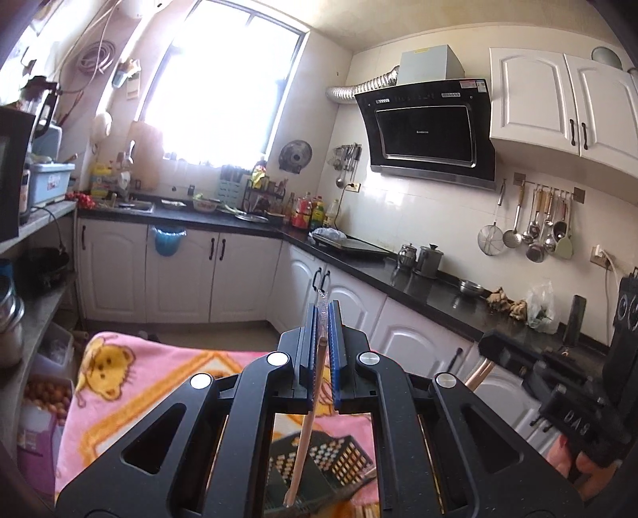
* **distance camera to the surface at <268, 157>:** 6.1 feet.
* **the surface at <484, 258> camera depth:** 3.6 feet.
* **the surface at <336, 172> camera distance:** 6.7 feet.
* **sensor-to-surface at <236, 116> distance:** 5.5 feet.
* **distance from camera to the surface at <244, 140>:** 5.9 feet.
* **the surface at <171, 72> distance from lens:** 4.0 feet.
